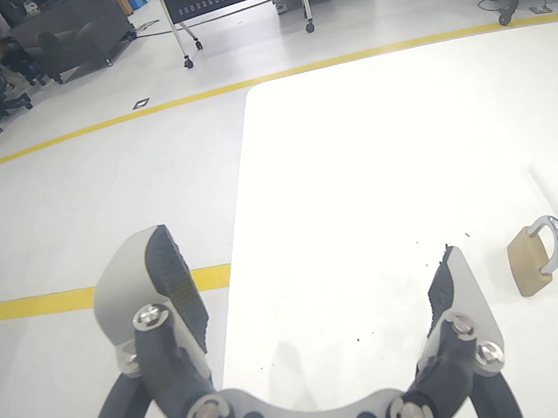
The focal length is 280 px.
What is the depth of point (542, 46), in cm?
38.2
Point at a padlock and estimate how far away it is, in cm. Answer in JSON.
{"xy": [530, 267], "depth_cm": 20.6}
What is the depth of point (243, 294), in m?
0.26
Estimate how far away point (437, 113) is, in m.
0.34
